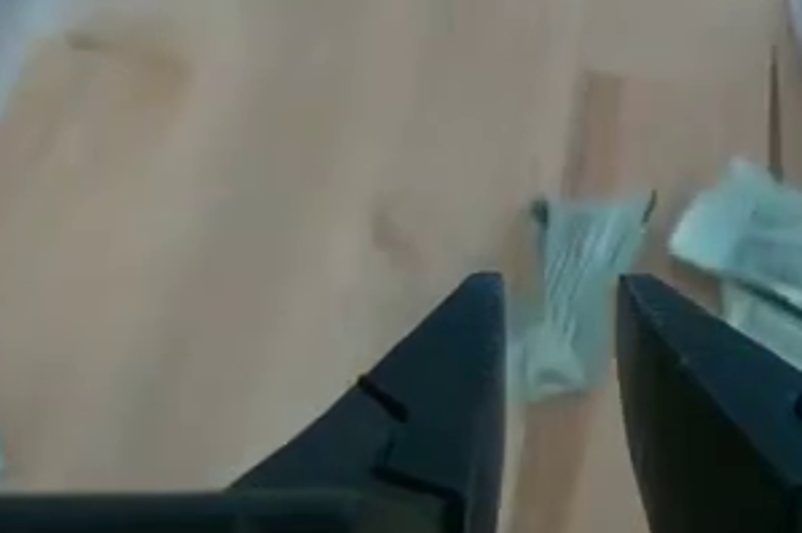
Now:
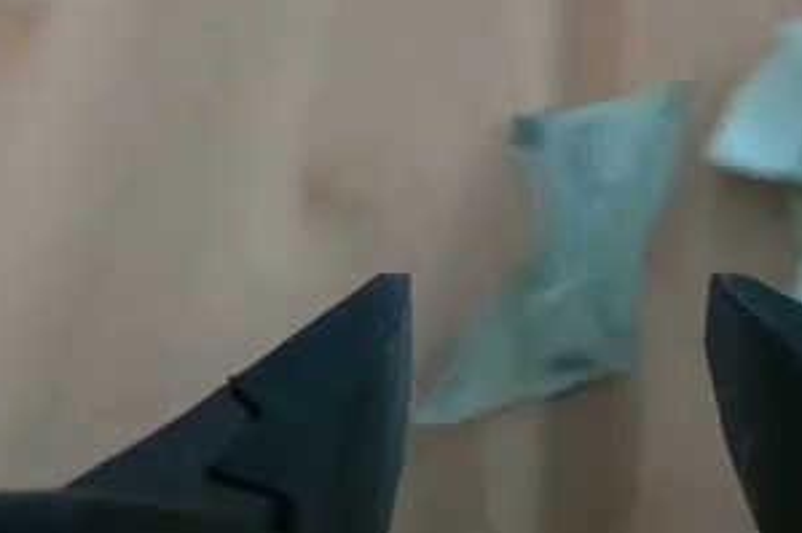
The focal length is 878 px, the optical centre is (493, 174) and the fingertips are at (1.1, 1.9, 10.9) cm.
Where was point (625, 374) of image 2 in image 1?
[586, 393]
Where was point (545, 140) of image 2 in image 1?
[551, 220]
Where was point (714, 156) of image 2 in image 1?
[671, 248]
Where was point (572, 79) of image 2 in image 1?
[577, 177]
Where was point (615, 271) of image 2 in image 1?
[589, 319]
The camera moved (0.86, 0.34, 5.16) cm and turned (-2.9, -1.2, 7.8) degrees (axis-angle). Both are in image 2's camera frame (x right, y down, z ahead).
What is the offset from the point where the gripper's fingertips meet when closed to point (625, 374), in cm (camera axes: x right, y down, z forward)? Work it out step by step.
In image 1: (586, 393)
Lens distortion: small
With the camera's turn undone = (586, 393) rotated by (2.9, 1.2, -7.8) degrees = (629, 331)
Disparity in y = 331 - 374 = -43 px
Pixels from centre = 331 - 174 = 157 px
Depth = (focal length * move down - pixels from centre * move ahead) / disparity = (878 * 0.34 - 157 * 5.16) / (-43) = (298.52 - 810.12) / (-43) = -511.6 / (-43) = 11.9 cm
Right of the camera = (x - centre x) * depth / focal length = (625 - 493) * 11.9 / 878 = 1.8 cm
Down from the camera = (y - centre y) * depth / focal length = (374 - 174) * 11.9 / 878 = 2.7 cm
From the fingertips = (right, down, depth) - fingertips = (1.8, 2.7, 11.9) - (1.1, 1.9, 10.9) = (0.7, 0.8, 1.0) cm
Between the fingers? maybe
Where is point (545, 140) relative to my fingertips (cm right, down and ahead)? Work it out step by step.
In image 1: (551, 220)
Lens distortion: small
With the camera's turn undone = (551, 220) rotated by (2.9, 1.2, -7.8) degrees = (572, 166)
Disparity in x = 572 - 545 = 27 px
Pixels from centre = 572 - 493 = 79 px
Depth = (focal length * move right - pixels from centre * move ahead) / disparity = (878 * 0.86 - 79 * 5.16) / 27 = (755.08 - 407.64) / 27 = 347.44 / 27 = 12.9 cm
Right of the camera = (x - centre x) * depth / focal length = (545 - 493) * 12.9 / 878 = 0.8 cm
Down from the camera = (y - centre y) * depth / focal length = (140 - 174) * 12.9 / 878 = -0.5 cm
From the fingertips = (right, down, depth) - fingertips = (0.8, -0.5, 12.9) - (1.1, 1.9, 10.9) = (-0.3, -2.4, 2.0) cm
Between the fingers? no
